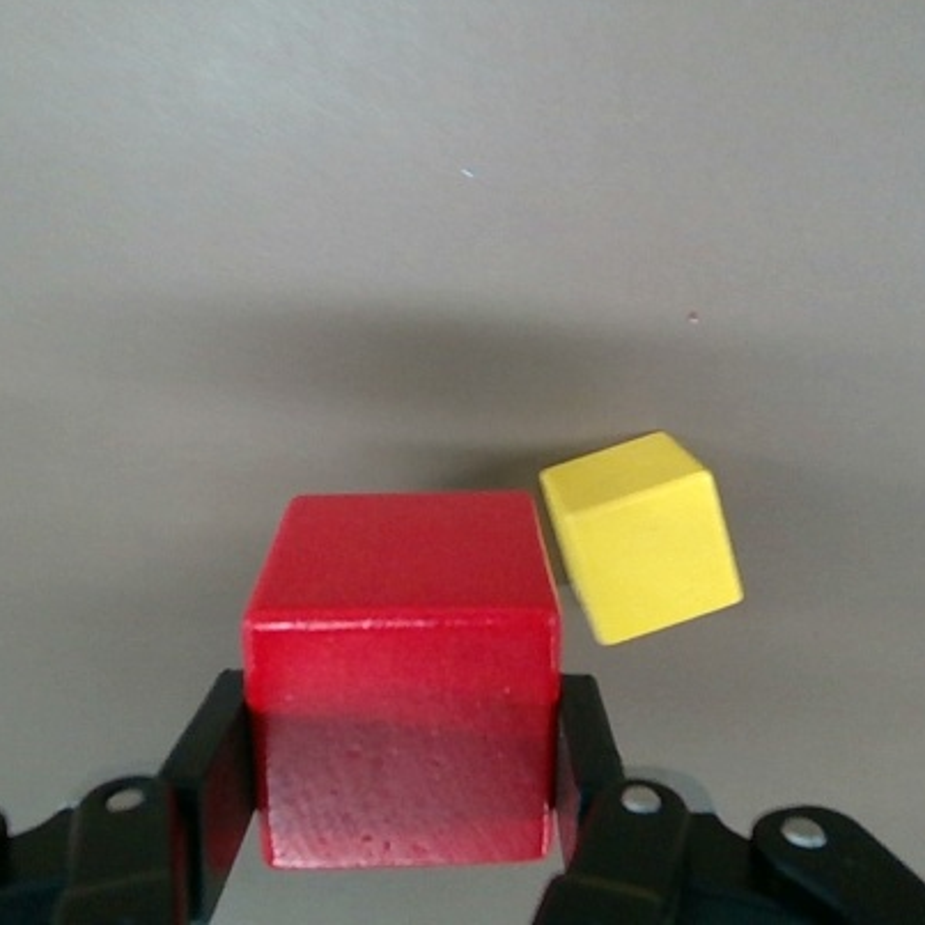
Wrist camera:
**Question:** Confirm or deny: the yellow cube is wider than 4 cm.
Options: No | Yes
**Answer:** Yes

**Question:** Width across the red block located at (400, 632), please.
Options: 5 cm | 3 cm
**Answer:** 5 cm

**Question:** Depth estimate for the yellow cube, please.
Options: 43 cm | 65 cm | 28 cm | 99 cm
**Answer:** 28 cm

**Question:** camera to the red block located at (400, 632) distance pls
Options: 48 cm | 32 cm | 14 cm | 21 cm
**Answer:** 14 cm

